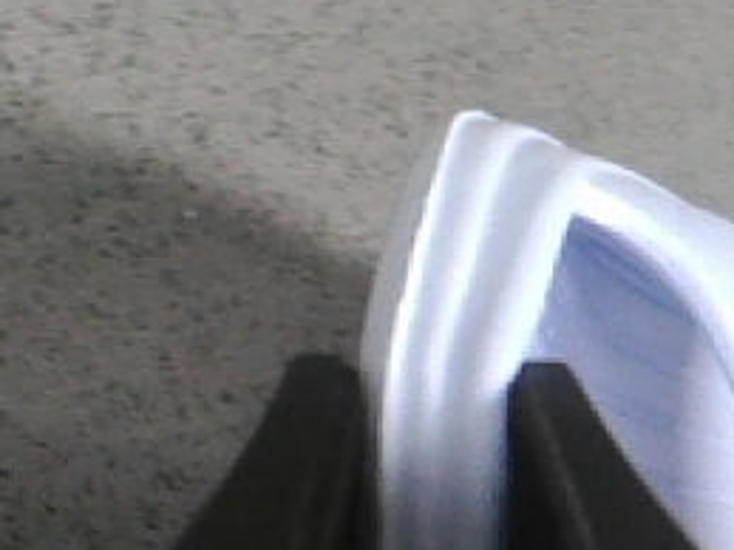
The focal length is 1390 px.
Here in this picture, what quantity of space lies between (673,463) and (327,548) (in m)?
0.06

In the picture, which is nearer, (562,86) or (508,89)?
(508,89)

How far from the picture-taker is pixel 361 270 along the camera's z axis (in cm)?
32.8

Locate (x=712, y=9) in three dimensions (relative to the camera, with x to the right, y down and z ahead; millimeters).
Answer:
(134, -101, 527)

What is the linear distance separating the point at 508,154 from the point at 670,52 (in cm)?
38.9

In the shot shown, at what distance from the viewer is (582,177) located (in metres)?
0.12

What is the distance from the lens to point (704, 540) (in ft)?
0.46

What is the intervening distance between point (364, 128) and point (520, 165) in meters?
0.22

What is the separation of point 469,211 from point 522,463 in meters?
0.02

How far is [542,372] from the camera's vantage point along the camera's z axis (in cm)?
11.2

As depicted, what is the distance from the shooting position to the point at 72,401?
0.26 metres

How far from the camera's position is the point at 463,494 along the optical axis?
0.10 m

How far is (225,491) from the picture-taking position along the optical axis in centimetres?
9.3

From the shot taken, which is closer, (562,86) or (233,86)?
(233,86)

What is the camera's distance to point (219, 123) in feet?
0.98

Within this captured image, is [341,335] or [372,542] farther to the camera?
[341,335]

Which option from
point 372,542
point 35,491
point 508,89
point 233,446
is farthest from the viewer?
point 508,89

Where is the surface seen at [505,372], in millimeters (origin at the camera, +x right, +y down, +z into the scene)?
(10, 7, 104)

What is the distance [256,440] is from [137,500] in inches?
6.82

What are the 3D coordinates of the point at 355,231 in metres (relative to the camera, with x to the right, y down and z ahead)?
(-0.003, -0.010, 0.328)

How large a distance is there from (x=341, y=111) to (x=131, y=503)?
11.0 cm

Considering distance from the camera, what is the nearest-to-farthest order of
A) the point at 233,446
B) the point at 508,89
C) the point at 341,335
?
1. the point at 233,446
2. the point at 341,335
3. the point at 508,89

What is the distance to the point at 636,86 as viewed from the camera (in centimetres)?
46.0
